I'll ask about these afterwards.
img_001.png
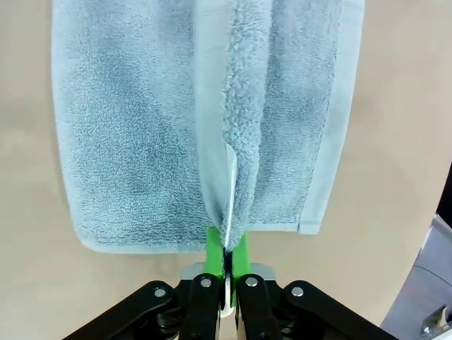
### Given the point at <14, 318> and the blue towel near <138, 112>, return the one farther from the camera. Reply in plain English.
The point at <14, 318>, by depth.

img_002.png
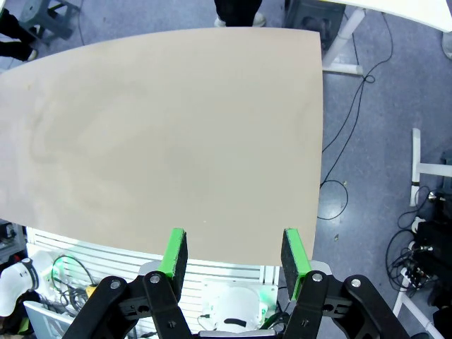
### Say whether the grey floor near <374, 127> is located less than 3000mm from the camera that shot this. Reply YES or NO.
YES

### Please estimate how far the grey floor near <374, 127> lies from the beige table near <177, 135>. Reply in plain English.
Looks like 1293mm.

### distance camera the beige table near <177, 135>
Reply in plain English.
615mm from the camera.

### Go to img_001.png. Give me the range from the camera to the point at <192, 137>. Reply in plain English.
Somewhere near 154mm.

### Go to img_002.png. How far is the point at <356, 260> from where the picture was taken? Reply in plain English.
It's 1441mm away.

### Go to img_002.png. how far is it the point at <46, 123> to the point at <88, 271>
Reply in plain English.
Close to 562mm.

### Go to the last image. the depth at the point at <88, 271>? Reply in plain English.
About 835mm.

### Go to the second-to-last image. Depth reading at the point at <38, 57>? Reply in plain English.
It's about 137mm away.

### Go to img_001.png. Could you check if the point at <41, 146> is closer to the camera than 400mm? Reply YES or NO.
YES

